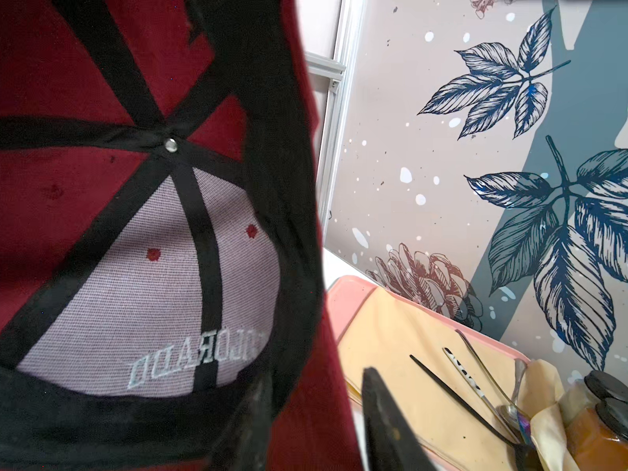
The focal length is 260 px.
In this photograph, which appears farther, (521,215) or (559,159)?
(521,215)

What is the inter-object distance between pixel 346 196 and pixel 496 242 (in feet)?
1.202

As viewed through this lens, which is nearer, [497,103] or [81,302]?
[81,302]

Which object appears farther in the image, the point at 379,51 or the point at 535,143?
the point at 379,51

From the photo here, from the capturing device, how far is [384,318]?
51.5 centimetres

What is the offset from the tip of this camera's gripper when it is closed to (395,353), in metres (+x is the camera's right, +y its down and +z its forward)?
(0.138, 0.139, 0.357)

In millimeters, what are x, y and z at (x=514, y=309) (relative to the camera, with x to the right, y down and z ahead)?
(381, 131, 507)

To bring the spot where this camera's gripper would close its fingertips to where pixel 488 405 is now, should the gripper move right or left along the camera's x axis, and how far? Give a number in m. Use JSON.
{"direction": "right", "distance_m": 0.258}

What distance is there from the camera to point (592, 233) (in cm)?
40.9

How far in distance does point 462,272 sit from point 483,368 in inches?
6.94

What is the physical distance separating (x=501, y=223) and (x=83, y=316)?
58.7cm

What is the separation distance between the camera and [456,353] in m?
0.475

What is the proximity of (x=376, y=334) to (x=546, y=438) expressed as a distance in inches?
9.41

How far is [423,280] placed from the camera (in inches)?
24.67

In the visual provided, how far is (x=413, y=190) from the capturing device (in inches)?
23.46

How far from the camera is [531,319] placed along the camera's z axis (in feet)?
1.611

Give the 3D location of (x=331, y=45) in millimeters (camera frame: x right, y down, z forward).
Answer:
(40, -424, 624)

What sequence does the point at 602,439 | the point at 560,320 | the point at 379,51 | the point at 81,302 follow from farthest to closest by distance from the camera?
the point at 379,51, the point at 560,320, the point at 602,439, the point at 81,302

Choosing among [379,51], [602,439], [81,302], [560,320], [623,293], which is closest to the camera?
[81,302]

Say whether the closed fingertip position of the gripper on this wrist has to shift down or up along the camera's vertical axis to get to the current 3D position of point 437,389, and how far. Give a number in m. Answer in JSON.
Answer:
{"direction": "down", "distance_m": 0.172}

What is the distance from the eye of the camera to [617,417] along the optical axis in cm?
30.0

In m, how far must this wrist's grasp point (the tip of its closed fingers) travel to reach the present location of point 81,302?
0.110

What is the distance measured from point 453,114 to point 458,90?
0.128 feet

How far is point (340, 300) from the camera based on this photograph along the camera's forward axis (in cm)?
55.1

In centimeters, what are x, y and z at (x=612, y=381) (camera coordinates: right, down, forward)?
(38.3, 17.5, 34.3)

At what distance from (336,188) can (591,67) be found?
1.703 feet

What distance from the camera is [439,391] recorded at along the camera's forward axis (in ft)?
1.335
